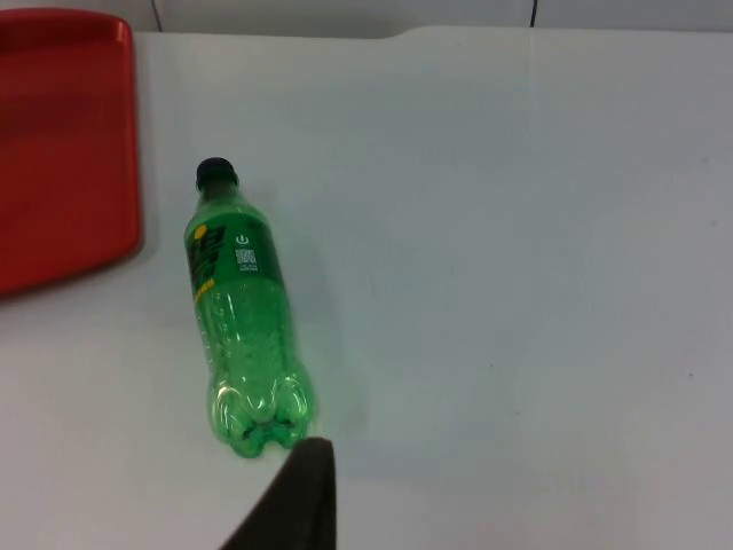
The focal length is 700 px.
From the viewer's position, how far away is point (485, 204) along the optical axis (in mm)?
561

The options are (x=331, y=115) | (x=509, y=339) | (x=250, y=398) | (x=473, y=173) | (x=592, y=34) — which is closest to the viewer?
(x=250, y=398)

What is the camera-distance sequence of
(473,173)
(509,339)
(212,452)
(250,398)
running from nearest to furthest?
1. (250,398)
2. (212,452)
3. (509,339)
4. (473,173)

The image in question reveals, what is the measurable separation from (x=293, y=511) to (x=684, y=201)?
545mm

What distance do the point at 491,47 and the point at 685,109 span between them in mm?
192

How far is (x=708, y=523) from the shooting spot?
0.396 m

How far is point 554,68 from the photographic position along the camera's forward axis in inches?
26.56

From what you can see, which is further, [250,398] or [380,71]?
[380,71]

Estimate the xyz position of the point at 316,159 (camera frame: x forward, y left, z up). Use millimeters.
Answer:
(601, 42, 116)

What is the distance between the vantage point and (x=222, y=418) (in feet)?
1.321

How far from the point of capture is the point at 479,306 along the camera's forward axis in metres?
0.497

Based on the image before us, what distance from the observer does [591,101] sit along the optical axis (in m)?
0.641

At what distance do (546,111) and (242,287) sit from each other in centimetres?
35.0

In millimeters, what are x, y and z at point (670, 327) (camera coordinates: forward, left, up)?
(481, -209, -22)

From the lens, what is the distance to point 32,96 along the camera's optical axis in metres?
0.664

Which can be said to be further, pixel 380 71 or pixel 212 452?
pixel 380 71

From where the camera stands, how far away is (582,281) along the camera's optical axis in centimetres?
50.9

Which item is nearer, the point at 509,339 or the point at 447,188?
the point at 509,339

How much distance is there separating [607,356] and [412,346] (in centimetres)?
12.9

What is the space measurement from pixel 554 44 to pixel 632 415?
0.417 m

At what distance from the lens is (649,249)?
527 millimetres

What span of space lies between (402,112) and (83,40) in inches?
13.39

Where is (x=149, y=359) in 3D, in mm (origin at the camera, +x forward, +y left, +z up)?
(475, 146, -44)
